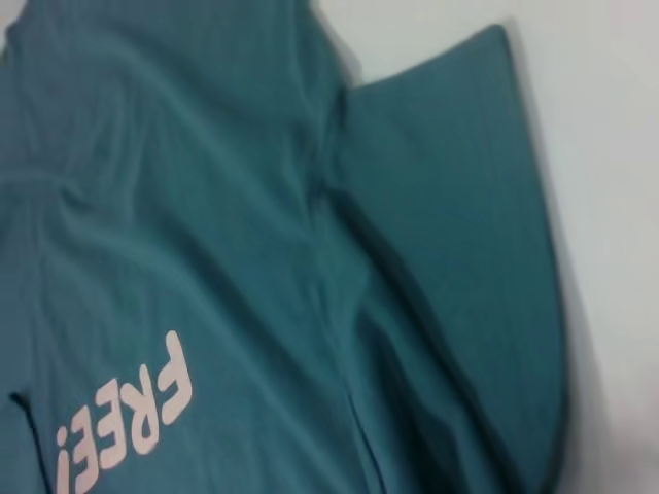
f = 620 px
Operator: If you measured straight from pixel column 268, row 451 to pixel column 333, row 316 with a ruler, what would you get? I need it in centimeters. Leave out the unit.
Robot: 7.3
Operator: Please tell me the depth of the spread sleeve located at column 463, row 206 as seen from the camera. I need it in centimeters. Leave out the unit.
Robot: 23.7
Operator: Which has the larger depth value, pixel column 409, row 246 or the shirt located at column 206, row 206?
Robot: shirt located at column 206, row 206
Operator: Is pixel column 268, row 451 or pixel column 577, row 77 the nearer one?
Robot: pixel column 577, row 77
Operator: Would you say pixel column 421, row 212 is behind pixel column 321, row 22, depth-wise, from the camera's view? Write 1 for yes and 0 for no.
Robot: 0
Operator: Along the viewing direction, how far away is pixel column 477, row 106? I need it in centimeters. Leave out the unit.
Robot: 23.8
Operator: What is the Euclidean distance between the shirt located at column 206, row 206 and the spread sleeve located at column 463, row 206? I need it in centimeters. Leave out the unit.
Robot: 17.0
